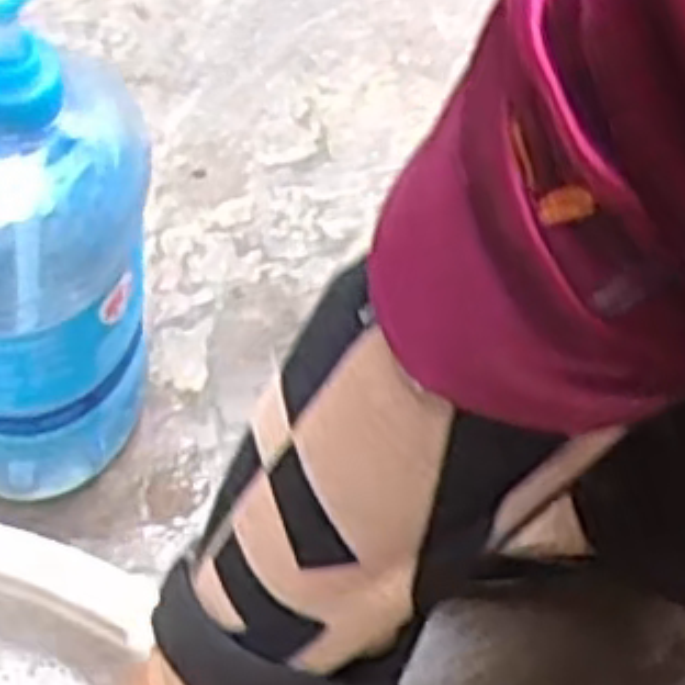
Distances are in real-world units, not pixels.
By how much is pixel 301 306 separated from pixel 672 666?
0.838ft

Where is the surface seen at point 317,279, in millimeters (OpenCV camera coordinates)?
(-14, -34, 711)

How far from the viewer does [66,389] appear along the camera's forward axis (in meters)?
0.538

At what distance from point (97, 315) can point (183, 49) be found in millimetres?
325

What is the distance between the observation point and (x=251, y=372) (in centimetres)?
66.3

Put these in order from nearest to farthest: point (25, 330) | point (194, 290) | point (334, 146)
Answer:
point (25, 330), point (194, 290), point (334, 146)

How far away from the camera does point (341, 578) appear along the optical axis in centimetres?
30.9

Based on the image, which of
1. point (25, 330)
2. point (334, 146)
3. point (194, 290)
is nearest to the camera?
point (25, 330)

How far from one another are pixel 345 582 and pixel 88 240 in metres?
0.218

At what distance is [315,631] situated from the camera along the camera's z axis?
321mm

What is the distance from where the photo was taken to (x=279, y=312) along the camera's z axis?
0.689m

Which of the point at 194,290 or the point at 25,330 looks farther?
the point at 194,290

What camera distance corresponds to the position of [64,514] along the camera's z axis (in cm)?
61.1

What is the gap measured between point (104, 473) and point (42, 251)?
0.581 feet

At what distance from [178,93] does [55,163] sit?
325mm

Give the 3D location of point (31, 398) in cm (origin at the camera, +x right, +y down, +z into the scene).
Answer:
(-12.9, 2.3, 53.3)

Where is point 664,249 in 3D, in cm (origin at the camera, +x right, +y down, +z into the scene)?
(5.3, -1.5, 22.1)

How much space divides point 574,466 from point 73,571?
24.2 cm

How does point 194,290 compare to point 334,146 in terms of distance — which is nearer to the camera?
point 194,290

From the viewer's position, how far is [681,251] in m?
0.219

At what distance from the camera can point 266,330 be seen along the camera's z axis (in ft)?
2.240

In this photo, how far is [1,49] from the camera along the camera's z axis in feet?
1.439
